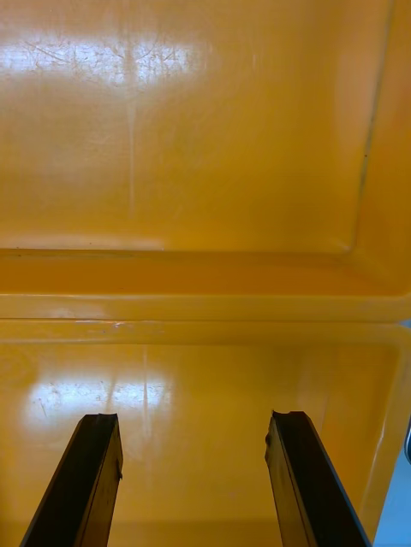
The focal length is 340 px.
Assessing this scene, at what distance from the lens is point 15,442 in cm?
28.1

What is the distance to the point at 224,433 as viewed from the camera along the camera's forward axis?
28.2 cm

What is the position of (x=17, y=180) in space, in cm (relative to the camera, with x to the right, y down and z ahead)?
(-11.6, -5.5, 21.6)

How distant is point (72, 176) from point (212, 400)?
19.9 cm

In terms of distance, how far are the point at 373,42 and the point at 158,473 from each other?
0.36 meters

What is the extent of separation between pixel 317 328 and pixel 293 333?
0.01 m

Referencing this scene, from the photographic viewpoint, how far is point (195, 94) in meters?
0.20

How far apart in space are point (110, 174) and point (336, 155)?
14.6 centimetres

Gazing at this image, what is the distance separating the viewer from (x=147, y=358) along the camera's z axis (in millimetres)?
259

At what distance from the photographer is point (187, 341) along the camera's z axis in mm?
183

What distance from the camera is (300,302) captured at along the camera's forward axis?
177mm

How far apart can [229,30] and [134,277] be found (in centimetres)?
15.4

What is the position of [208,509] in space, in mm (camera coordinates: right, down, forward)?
(10, 228, 310)

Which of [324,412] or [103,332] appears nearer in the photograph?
[103,332]

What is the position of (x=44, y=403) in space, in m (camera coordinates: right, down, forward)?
(-0.123, 0.112, 0.269)

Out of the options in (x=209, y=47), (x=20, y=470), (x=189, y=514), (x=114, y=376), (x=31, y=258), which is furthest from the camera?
(x=189, y=514)

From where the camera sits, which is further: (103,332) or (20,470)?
(20,470)

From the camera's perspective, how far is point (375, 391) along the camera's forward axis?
210 millimetres

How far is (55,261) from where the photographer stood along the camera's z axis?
0.22 m

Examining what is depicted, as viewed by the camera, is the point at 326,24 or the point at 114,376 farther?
the point at 114,376

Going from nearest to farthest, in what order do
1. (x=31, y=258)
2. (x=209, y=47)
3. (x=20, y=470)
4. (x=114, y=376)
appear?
(x=209, y=47) → (x=31, y=258) → (x=114, y=376) → (x=20, y=470)

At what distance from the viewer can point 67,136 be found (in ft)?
0.68

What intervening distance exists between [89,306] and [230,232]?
4.15 inches
